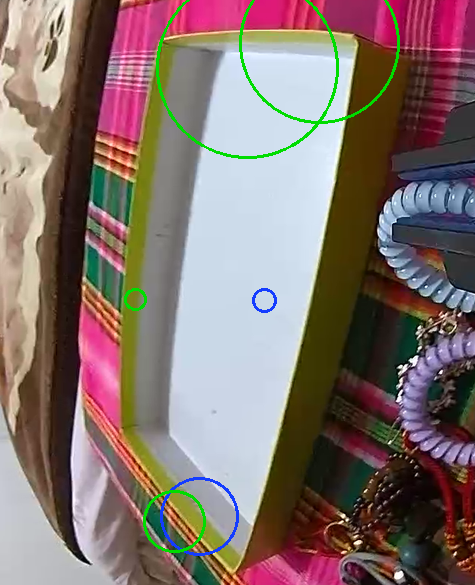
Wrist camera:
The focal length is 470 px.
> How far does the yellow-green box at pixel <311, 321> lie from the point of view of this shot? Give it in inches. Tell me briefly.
About 6.8 in from the camera.
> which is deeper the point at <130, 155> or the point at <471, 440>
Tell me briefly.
Probably the point at <130, 155>.
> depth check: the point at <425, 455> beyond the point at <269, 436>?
Nope
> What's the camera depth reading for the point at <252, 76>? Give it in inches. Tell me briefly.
The point at <252, 76> sits about 8.9 in away.
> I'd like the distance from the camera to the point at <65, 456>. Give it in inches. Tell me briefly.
I'd say 27.4 in.
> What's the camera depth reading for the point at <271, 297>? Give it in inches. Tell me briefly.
The point at <271, 297> sits about 9.2 in away.
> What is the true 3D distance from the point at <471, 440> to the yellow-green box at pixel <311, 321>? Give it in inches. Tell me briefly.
About 3.1 in apart.
